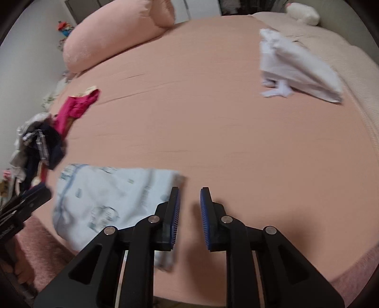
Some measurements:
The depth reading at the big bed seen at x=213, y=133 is 0.205 m.
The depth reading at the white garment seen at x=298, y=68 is 0.158 m.
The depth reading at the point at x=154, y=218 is 0.077 m.
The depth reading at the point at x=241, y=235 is 0.062 m.
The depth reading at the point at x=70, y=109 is 0.343 m.
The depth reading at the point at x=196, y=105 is 0.241 m.
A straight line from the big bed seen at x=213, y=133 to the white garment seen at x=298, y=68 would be 0.193 m long.
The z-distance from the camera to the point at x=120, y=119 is 0.285 m.
